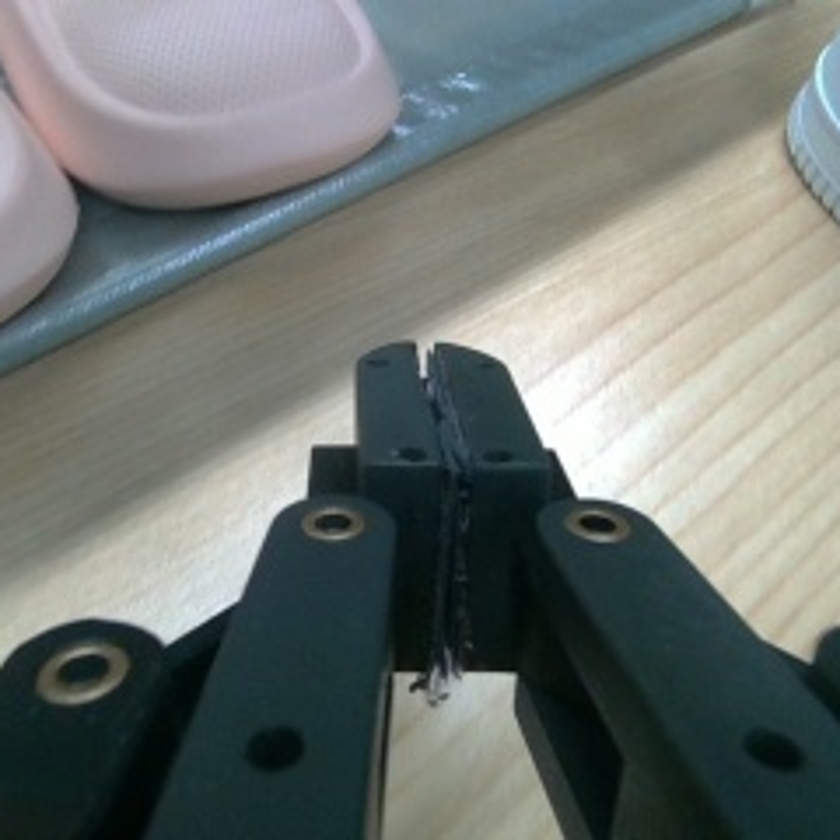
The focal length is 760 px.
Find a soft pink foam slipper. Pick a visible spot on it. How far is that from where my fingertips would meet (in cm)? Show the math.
Where the fingertips would meet: at (408, 387), depth: about 10.8 cm
Soft pink foam slipper: at (201, 99), depth: about 16.6 cm
Forward = object depth - fingertip depth = 16.6 - 10.8 = 5.8 cm
Right of the fingertips: about -4.3 cm
Down from the fingertips: about -6.6 cm
Total distance = sqrt(forward^2 + right^2 + down^2) = sqrt(5.8^2 + (-4.3)^2 + (-6.6)^2) = 9.8 cm
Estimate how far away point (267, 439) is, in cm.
15.7
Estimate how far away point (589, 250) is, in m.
0.197
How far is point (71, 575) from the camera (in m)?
0.138
